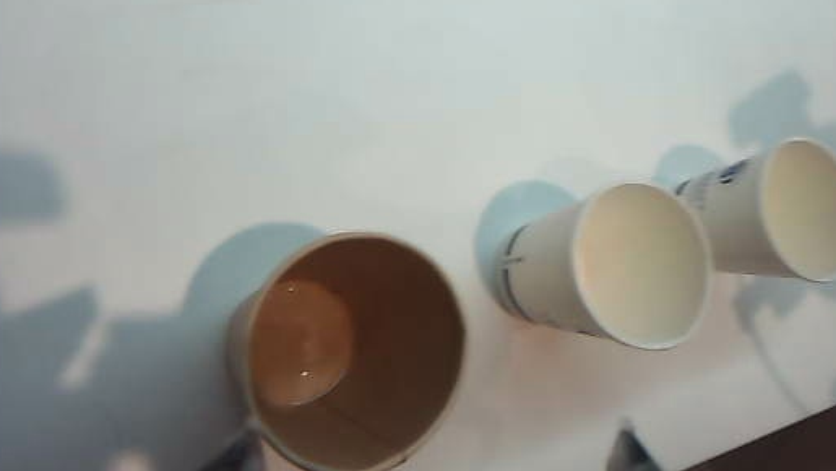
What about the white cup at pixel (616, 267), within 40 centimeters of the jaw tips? Yes.
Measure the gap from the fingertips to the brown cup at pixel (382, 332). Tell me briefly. Looks like 21.9 centimeters.
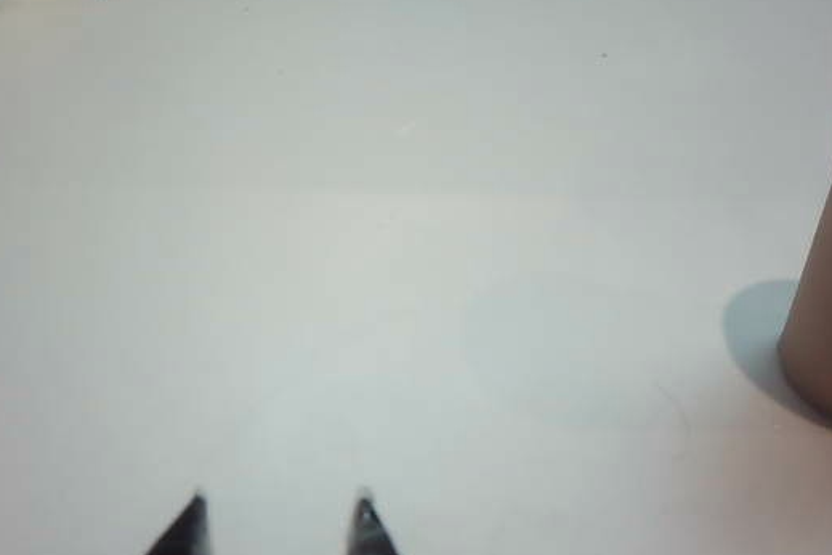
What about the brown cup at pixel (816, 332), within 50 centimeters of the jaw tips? Yes.
